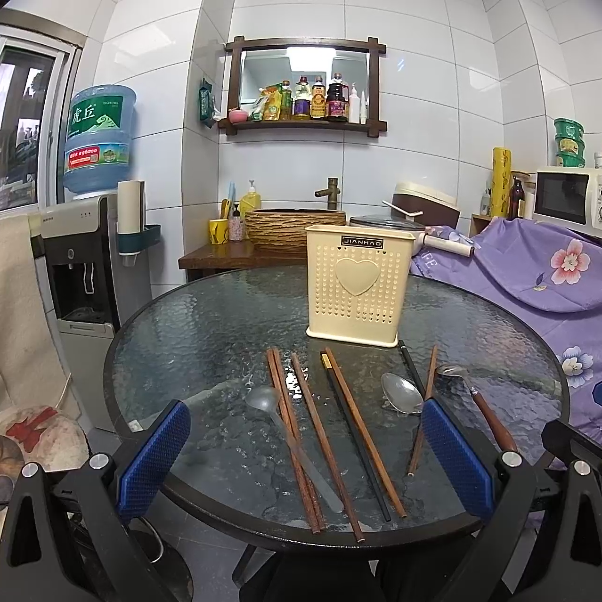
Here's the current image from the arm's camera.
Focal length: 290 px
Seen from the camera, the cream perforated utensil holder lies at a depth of 14.2 inches.
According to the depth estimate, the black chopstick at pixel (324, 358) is 14.0 inches from the camera.
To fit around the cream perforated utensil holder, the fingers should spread 5.1 inches.
